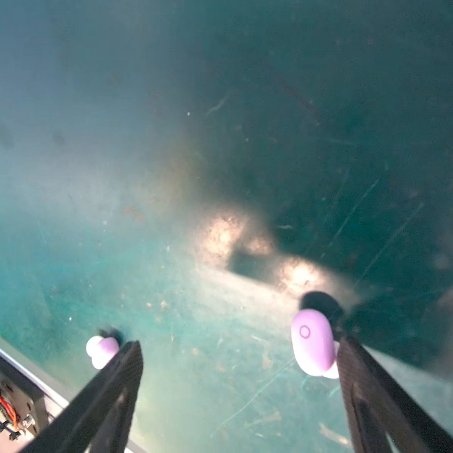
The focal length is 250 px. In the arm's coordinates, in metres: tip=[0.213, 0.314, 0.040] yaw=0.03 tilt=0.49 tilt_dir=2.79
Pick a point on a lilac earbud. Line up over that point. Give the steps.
Lilac earbud: at (312, 341)
Where the gripper would land: (256, 305)
Gap right in the picture ≈ 0.027 m
Gap up in the picture ≈ 0.000 m
Picture right, in the arm's axes = (cos(yaw), sin(yaw)) = (cos(0.03), sin(0.03)) = (1.000, 0.030)
Picture up, in the arm's axes = (-sin(yaw), cos(yaw)) = (-0.030, 1.000)
Move = gap right × picture right + gap up × picture up = 0.027 × (1.000, 0.030) + 0.000 × (-0.030, 1.000) = (0.027, 0.001) m
Target = tip + move = (0.213, 0.314) + (0.027, 0.001) = (0.240, 0.315) m
Distance to move = √(0.027² + 0.001²) = 0.027 m
Lined up before moving (within 0.02 m)? 0.027 ≥ 0.02, so no
